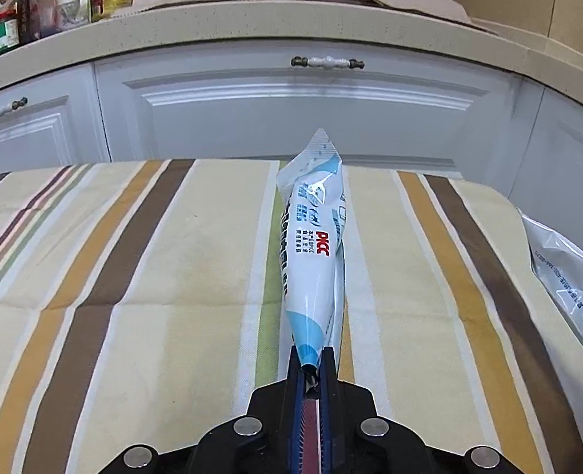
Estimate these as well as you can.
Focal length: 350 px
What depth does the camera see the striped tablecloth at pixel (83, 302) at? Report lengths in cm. 20.9 cm
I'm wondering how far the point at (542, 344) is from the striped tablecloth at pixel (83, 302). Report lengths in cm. 31.3 cm
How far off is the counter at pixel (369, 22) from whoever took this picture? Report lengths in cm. 47.3 cm
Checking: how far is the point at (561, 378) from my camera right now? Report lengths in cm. 16.2 cm
